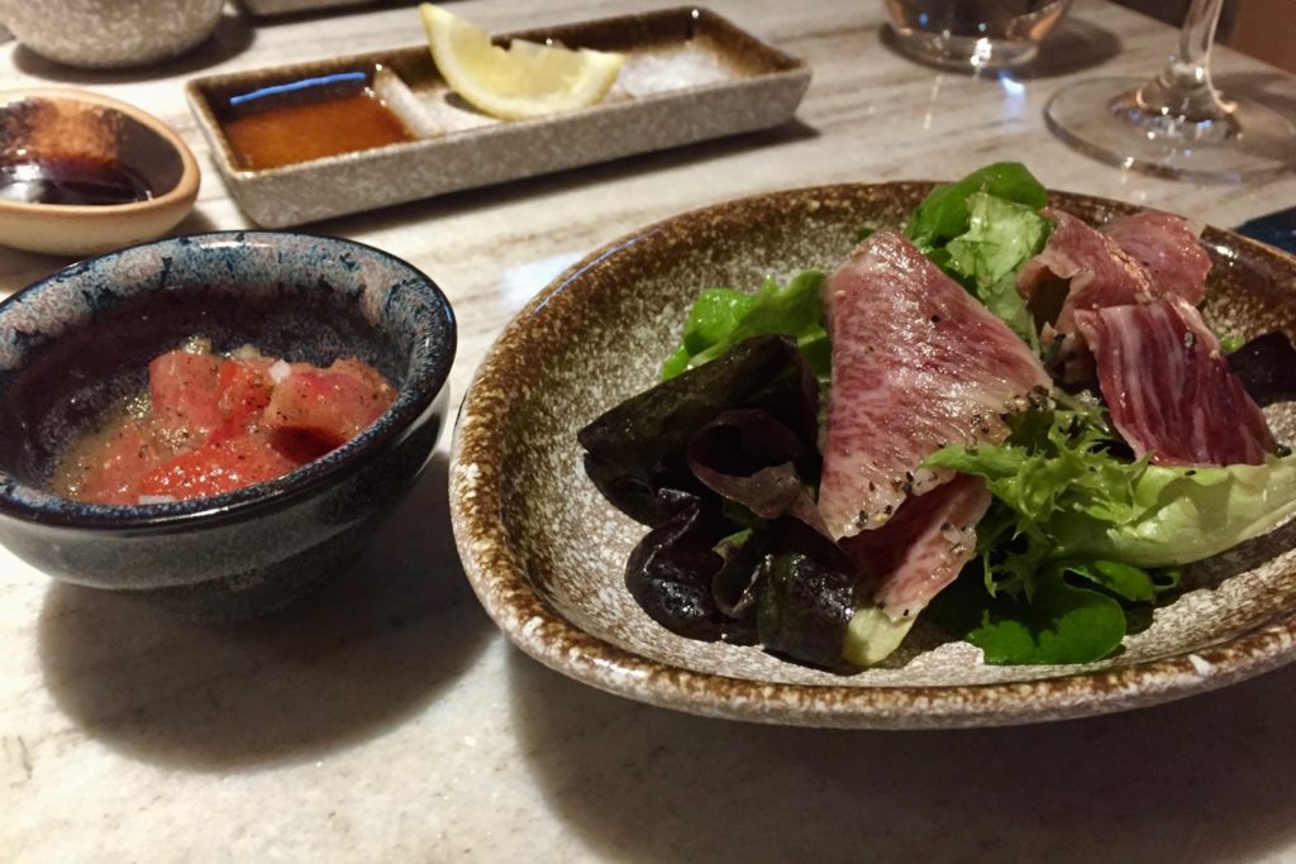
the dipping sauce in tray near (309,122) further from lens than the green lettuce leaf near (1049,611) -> yes
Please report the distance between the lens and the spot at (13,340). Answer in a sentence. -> I'd say 0.327 m.
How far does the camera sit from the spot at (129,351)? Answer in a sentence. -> It's 0.351 m away.
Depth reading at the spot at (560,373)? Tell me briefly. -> Around 0.353 m.
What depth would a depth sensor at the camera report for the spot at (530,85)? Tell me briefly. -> Approximately 0.557 m.
